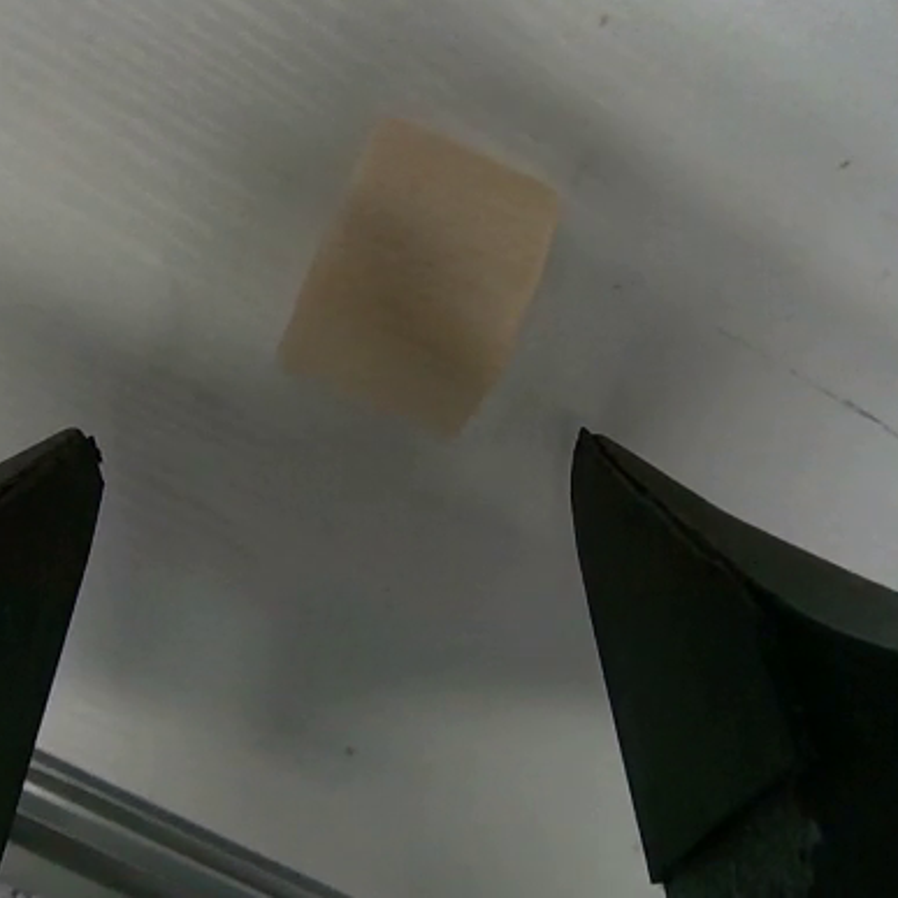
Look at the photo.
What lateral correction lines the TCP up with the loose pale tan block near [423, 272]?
My estimate is 0.013 m right.
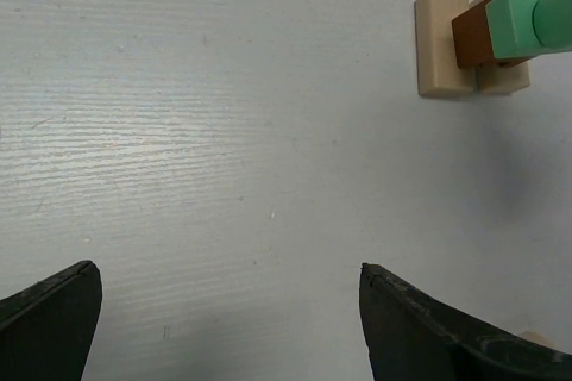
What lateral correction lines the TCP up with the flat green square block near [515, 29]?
My estimate is 0.143 m right.
